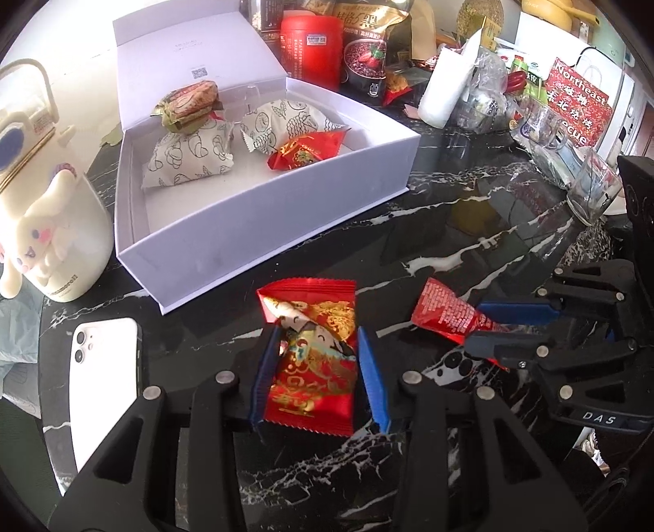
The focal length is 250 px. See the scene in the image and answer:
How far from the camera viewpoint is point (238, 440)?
0.336 feet

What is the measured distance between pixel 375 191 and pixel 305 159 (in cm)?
7.2

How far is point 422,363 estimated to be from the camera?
0.131 m

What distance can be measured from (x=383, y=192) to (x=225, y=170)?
0.143 metres

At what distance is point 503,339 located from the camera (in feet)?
0.336

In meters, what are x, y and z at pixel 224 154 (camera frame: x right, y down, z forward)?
(-0.083, -0.094, 0.194)

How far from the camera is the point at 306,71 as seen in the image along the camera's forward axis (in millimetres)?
312

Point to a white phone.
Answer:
(104,381)

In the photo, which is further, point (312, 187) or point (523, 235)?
point (523, 235)

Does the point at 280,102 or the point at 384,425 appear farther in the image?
the point at 280,102

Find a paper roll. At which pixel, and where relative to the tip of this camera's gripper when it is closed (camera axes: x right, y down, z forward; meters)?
(450,94), offset (0.196, -0.285, 0.145)

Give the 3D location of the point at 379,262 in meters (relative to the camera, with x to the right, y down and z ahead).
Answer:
(0.042, 0.000, 0.172)

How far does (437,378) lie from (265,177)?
20.9 centimetres

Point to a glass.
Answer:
(593, 192)

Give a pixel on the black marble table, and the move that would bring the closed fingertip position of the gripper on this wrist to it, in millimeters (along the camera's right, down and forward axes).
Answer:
(409, 254), offset (67, -41, 46)

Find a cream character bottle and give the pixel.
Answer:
[45,229]

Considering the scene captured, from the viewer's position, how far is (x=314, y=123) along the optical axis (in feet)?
0.741

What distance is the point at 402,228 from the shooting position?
0.192 meters

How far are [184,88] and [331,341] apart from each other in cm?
26.4

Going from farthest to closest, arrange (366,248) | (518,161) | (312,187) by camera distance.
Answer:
(518,161) → (366,248) → (312,187)

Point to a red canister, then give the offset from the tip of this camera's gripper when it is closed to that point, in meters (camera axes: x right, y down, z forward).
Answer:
(313, 49), offset (-0.009, -0.357, 0.149)

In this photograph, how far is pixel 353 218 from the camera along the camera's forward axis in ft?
0.642

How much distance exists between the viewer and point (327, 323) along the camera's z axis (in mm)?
109
